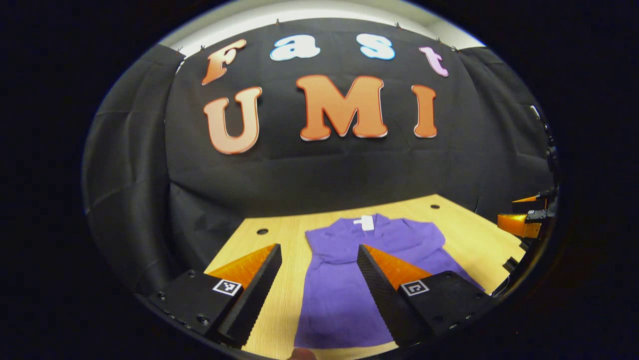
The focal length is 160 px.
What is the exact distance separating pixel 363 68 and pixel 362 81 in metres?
0.093

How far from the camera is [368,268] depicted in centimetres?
11.3

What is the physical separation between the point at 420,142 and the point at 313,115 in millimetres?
546

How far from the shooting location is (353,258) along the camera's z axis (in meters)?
0.442

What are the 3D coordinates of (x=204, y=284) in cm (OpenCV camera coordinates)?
(-6.6, 6.6, 5.6)

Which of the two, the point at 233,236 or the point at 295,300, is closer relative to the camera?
the point at 295,300

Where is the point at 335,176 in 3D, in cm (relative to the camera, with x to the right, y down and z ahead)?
(8.1, -3.7, 74.1)

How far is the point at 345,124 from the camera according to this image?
62.7 cm

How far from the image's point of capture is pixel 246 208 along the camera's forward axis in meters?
0.801

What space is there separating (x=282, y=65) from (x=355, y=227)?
0.905m

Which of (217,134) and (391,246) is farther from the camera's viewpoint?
(217,134)

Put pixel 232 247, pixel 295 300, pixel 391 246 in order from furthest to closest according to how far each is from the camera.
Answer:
pixel 232 247 > pixel 391 246 > pixel 295 300

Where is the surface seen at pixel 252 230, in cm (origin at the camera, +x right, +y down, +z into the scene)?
(-31.8, 25.4, 69.5)

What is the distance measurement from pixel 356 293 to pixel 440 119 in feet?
3.149

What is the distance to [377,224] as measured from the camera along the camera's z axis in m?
0.638

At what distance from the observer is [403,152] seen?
69.0 cm

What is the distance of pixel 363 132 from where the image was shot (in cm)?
63.8

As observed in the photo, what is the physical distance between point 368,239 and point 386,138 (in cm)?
50.5

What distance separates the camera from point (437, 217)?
1.890 ft

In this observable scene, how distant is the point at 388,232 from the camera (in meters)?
0.552

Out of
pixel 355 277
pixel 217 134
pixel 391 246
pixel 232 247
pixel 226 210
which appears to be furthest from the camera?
pixel 226 210

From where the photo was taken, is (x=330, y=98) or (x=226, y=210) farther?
(x=226, y=210)

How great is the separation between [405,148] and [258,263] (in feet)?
2.592
